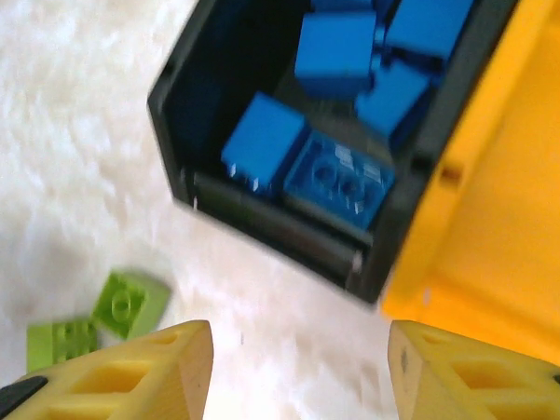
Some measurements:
Sorting the yellow-green lego at [133, 299] and the small blue lego at [332, 68] by pixel x in descending order, which comes first, the small blue lego at [332, 68] or the yellow-green lego at [133, 299]? -> The small blue lego.
To put the blue brick at [332, 177] on the opposite side of the yellow-green lego at [133, 299] in the camera's view, should it be moved right or left? -> Left.
Cropping in from just one edge, from which edge, top or bottom, would the small blue lego at [332, 68] survive longer than the blue brick at [332, 177]? -> Bottom.
With scissors working down from the picture's top, which of the blue brick at [332, 177] or the small blue lego at [332, 68] do they reach first? -> The small blue lego.
